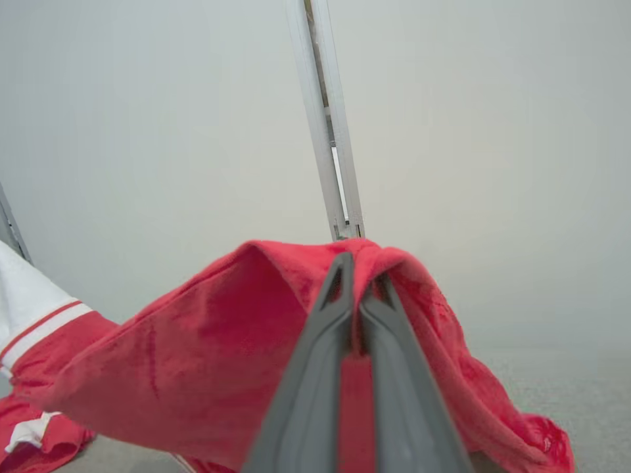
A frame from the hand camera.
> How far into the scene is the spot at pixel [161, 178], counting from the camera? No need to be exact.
Around 86 cm
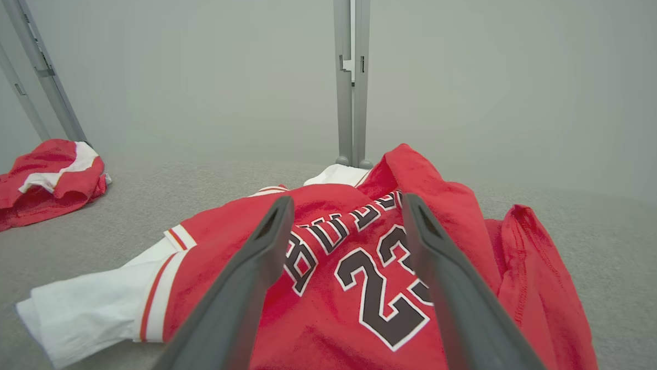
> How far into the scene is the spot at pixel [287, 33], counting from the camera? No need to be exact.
Around 66 cm
